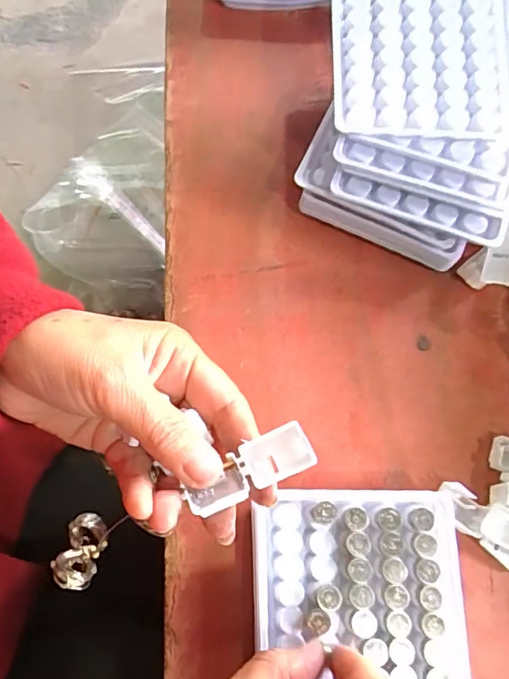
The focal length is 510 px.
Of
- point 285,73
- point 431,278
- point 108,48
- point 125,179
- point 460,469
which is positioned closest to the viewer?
point 460,469

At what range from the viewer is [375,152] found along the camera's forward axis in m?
0.29

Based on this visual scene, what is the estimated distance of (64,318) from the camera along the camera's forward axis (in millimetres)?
214

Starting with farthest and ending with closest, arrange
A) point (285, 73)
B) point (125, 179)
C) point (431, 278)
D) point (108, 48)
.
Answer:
point (108, 48), point (125, 179), point (285, 73), point (431, 278)

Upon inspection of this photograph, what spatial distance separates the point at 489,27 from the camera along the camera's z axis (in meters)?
0.30

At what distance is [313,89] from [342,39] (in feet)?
0.17

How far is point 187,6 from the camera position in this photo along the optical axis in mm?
365

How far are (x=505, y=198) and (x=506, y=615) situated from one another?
8.29 inches

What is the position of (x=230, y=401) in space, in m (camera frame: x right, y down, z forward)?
(-0.011, 0.028, 0.222)

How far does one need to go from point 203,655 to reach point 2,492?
0.603 ft

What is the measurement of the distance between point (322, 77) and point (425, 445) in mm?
236

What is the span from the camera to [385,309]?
309 millimetres

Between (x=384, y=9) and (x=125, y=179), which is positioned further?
(x=125, y=179)

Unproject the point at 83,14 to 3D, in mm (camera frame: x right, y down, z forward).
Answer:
(-333, -618, 991)

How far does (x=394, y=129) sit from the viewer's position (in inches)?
10.85

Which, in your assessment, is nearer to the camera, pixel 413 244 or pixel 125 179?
pixel 413 244

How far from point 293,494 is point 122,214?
1.838ft

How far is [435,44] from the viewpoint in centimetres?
29.3

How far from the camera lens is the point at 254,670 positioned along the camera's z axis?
0.20 metres

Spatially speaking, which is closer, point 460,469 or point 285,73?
point 460,469

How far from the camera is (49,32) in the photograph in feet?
3.19

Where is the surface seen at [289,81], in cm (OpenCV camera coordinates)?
(2.0, -16.4, 34.7)

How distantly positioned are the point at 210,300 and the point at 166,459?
0.400 feet
